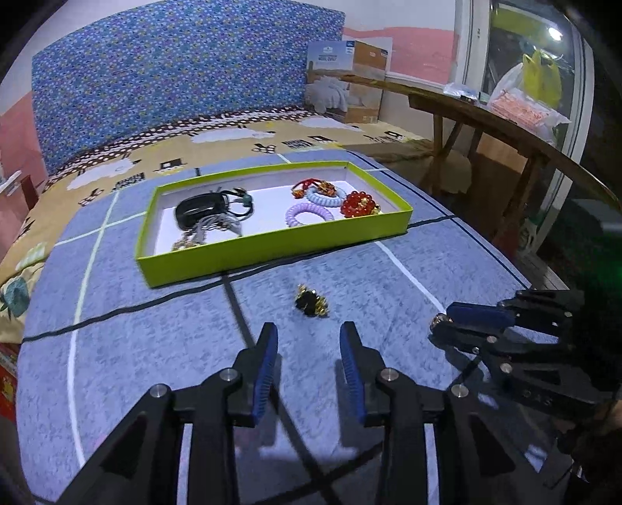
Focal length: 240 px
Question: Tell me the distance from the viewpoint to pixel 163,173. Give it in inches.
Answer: 20.8

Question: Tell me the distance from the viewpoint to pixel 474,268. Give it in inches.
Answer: 9.0

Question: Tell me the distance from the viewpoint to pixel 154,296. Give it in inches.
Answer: 6.7

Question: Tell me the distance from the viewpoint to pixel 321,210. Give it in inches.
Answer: 10.5

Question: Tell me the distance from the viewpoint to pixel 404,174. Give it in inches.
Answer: 28.2

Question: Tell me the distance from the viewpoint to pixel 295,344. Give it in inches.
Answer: 6.1

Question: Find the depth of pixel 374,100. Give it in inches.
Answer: 44.5

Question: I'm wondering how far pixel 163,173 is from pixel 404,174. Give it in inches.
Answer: 29.3

